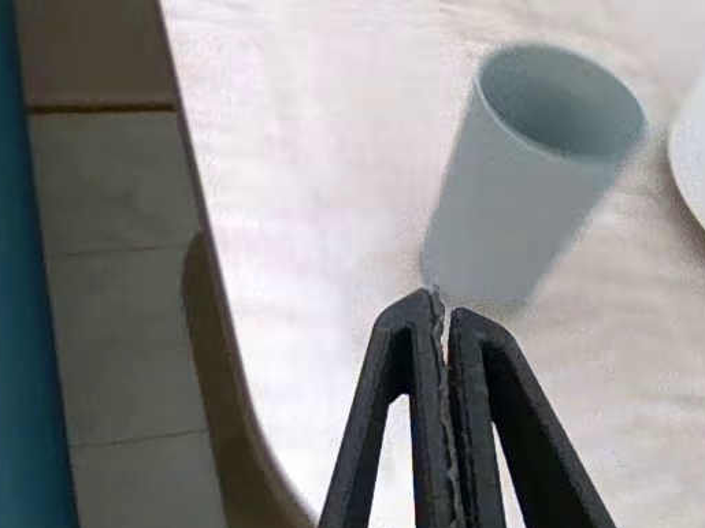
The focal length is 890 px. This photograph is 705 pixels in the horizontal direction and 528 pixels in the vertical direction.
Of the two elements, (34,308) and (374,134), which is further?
(34,308)

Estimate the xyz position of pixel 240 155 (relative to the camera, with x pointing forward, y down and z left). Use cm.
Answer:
(48.4, -5.7, 5.9)

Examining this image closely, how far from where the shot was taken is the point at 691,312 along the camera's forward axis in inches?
18.95

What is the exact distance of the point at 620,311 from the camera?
18.47 inches

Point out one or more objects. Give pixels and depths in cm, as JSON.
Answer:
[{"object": "table", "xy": [325, 34], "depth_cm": 57.3}, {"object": "cup", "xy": [523, 179], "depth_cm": 36.8}]

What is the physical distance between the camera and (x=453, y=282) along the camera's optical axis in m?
0.433

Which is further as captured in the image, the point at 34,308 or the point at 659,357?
the point at 34,308

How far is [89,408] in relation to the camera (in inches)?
49.18

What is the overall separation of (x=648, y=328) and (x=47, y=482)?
459 mm

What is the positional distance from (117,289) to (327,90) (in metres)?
0.940

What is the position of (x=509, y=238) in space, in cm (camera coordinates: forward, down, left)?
(39.6, -1.1, -6.9)

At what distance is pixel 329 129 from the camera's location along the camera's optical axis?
0.514 m

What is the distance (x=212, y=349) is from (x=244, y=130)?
88.7 cm

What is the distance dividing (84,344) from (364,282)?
3.185 feet

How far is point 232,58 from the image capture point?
53.6 centimetres

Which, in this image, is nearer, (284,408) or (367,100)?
(284,408)

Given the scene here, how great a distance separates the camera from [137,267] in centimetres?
143.5

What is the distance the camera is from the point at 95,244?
1.450 meters
